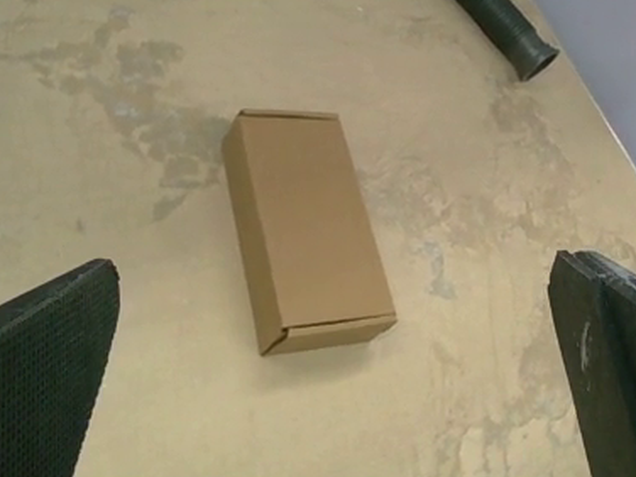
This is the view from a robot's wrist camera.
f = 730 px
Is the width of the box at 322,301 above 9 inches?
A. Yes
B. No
B
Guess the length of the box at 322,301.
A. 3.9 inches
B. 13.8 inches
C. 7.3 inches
C
